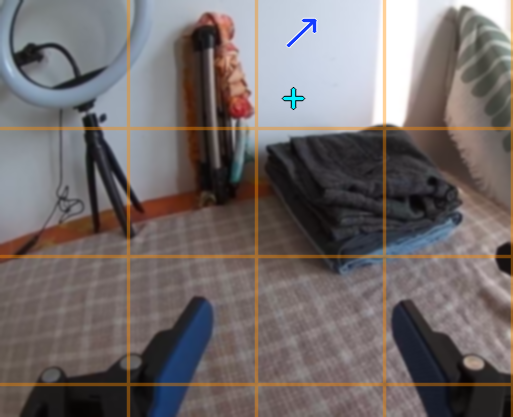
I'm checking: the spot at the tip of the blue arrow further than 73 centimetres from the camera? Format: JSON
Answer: {"estimate": false}
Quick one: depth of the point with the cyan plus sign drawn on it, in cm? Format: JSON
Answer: {"estimate_cm": 53.2}
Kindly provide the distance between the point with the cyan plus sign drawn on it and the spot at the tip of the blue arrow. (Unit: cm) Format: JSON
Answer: {"estimate_cm": 15.6}
